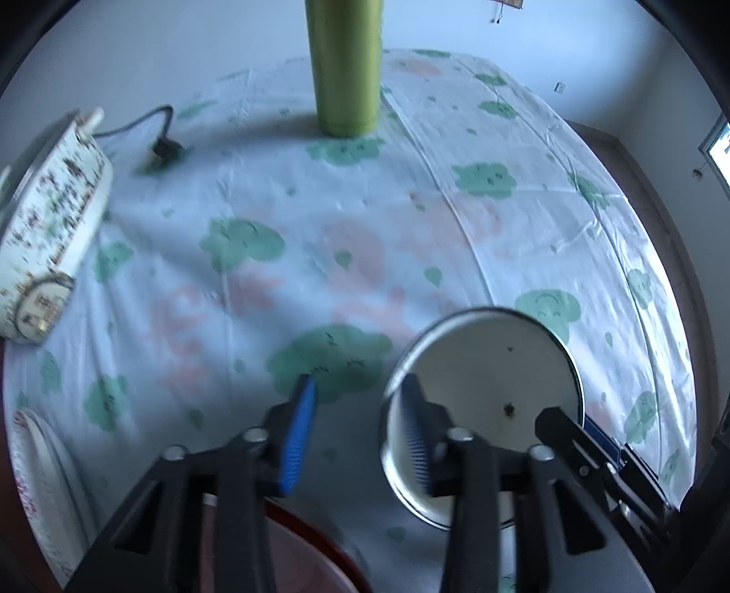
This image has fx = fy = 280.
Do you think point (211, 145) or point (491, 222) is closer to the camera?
Point (491, 222)

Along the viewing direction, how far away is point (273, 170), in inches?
Roughly 8.2 inches

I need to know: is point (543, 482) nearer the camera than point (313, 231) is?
Yes

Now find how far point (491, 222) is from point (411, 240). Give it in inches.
Roughly 2.7 inches

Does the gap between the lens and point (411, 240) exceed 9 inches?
No

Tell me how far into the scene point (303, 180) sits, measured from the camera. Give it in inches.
Roughly 8.0 inches

